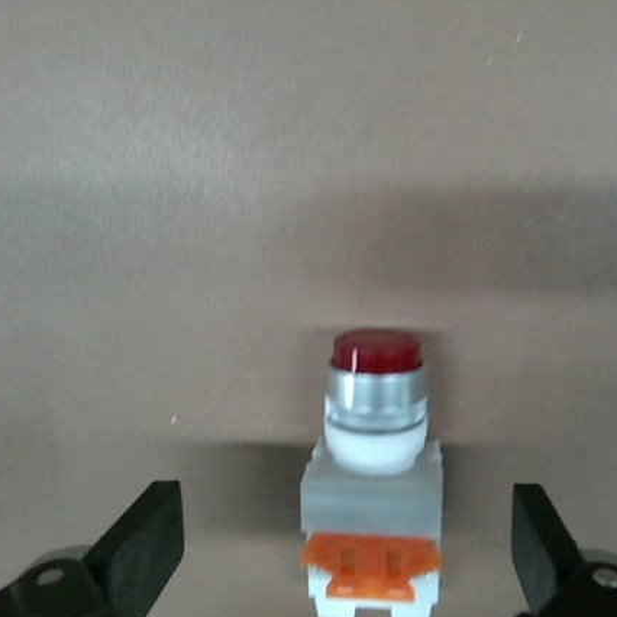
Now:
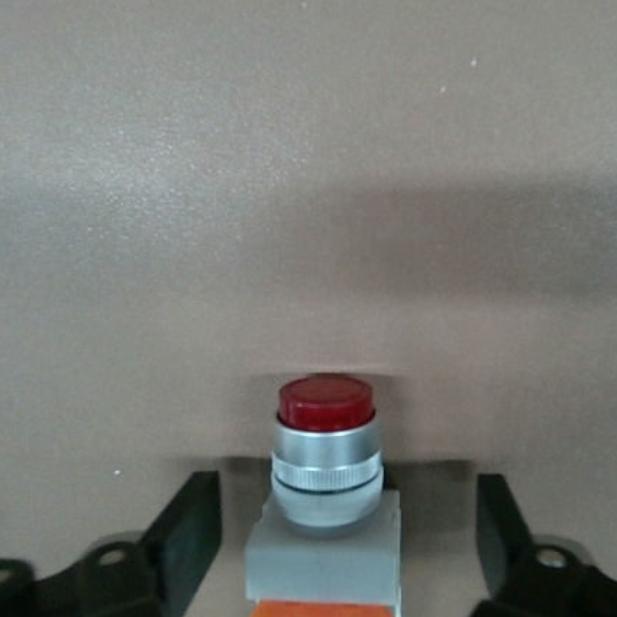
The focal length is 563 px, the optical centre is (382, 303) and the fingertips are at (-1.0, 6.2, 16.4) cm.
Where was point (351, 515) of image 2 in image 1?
[399, 454]
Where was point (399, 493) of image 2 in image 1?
[440, 444]
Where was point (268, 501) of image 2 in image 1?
[318, 446]
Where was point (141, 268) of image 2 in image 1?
[182, 257]
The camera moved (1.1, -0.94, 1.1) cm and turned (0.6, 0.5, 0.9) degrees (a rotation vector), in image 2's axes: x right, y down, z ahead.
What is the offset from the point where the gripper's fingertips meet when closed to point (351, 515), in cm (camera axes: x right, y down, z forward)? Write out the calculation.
Same point in image 1: (399, 454)
Lens distortion: small
With the camera's turn undone = (399, 454) rotated by (-0.6, -0.5, -0.9) degrees = (397, 460)
Shift in y = 460 − 515 = -55 px
Pixels from centre = 460 − 303 = 157 px
Depth = (focal length × move down − pixels from centre × move ahead) ÷ shift = (563 × (-0.94) − 157 × 1.1) ÷ (-55) = (-529.22 − 172.7) ÷ (-55) = -701.92 ÷ (-55) = 12.8 cm
Right of the camera = (x − centre x) × depth ÷ focal length = (351 − 382) × 12.8 ÷ 563 = -0.7 cm
Down from the camera = (y − centre y) × depth ÷ focal length = (515 − 303) × 12.8 ÷ 563 = 4.8 cm
Offset = (right, down, depth) − fingertips = (-0.7, 4.8, 12.8) − (-1.0, 6.2, 16.4) = (0.3, -1.4, -3.6) cm
Between the fingers? maybe
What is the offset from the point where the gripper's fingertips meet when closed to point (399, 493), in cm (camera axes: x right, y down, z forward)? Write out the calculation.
Same point in image 1: (440, 444)
Lens distortion: small
With the camera's turn undone = (440, 444) rotated by (-0.6, -0.5, -0.9) degrees = (437, 449)
Shift in y = 449 − 493 = -44 px
Pixels from centre = 449 − 303 = 146 px
Depth = (focal length × move down − pixels from centre × move ahead) ÷ shift = (563 × (-0.94) − 146 × 1.1) ÷ (-44) = (-529.22 − 160.6) ÷ (-44) = -689.82 ÷ (-44) = 15.7 cm
Right of the camera = (x − centre x) × depth ÷ focal length = (399 − 382) × 15.7 ÷ 563 = 0.5 cm
Down from the camera = (y − centre y) × depth ÷ focal length = (493 − 303) × 15.7 ÷ 563 = 5.3 cm
Offset = (right, down, depth) − fingertips = (0.5, 5.3, 15.7) − (-1.0, 6.2, 16.4) = (1.5, -0.9, -0.7) cm
Between the fingers? yes
